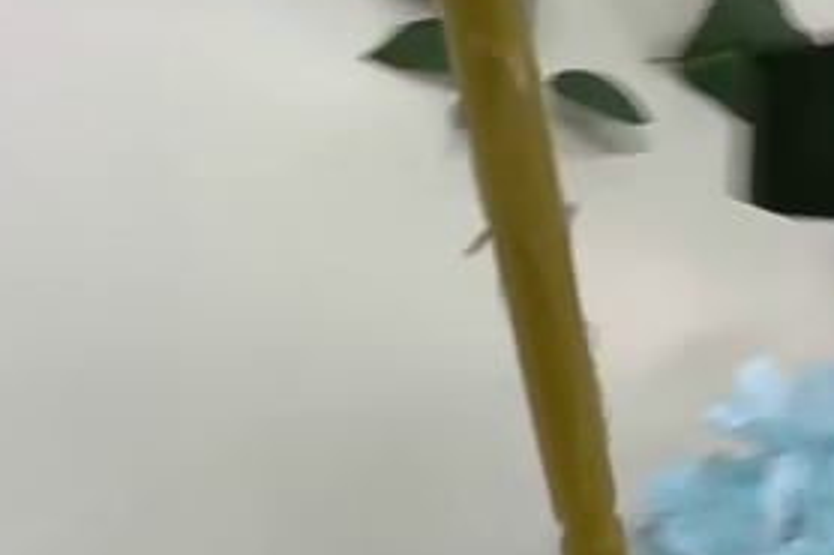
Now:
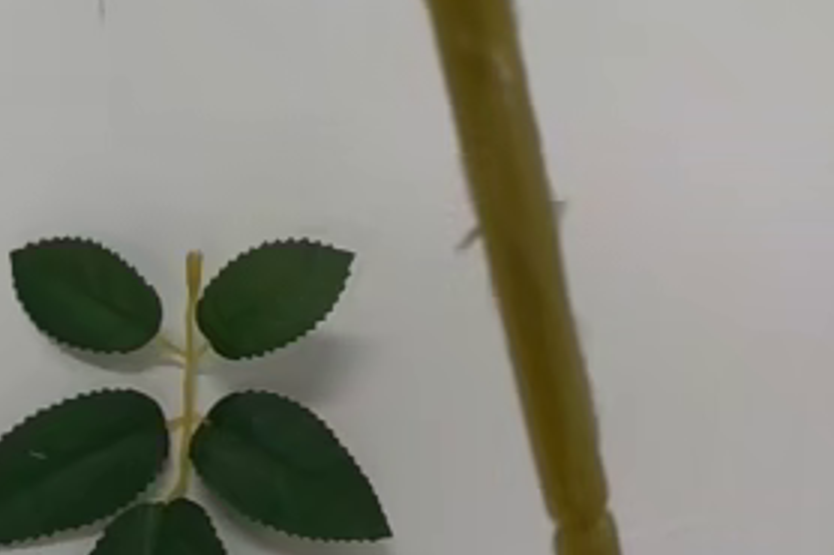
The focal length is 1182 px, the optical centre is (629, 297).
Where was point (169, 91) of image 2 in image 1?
out of view
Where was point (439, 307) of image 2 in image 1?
out of view
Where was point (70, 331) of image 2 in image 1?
out of view
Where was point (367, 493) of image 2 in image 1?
out of view
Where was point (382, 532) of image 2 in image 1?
out of view
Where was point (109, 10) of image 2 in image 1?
out of view
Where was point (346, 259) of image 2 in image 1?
out of view
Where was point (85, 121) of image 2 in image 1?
out of view
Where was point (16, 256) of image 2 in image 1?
out of view
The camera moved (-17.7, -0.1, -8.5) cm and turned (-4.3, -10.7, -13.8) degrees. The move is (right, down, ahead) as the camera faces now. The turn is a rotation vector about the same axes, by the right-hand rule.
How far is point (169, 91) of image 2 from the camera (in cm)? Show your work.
Same point in image 1: out of view, so can't triangulate
Estimated depth: about 36.3 cm
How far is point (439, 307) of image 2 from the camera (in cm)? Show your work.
Same point in image 1: out of view, so can't triangulate
Estimated depth: about 37.4 cm
